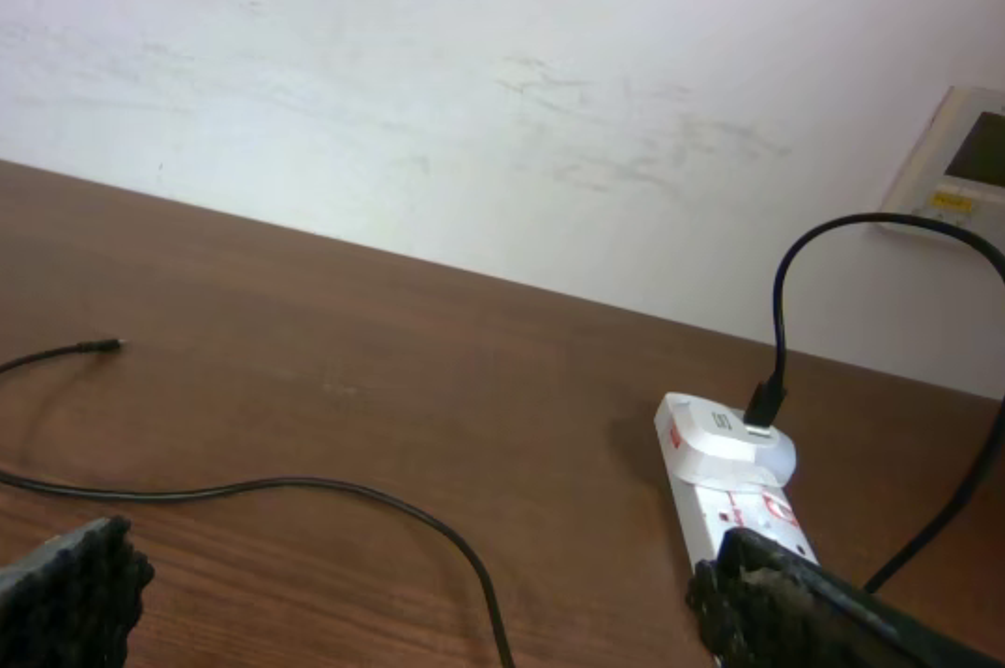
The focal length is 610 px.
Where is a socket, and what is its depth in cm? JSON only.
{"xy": [729, 486], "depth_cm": 34.9}
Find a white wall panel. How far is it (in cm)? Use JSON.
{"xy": [918, 194], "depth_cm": 52.6}
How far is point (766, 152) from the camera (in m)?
0.54
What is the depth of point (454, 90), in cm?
55.4
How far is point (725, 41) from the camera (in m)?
0.51
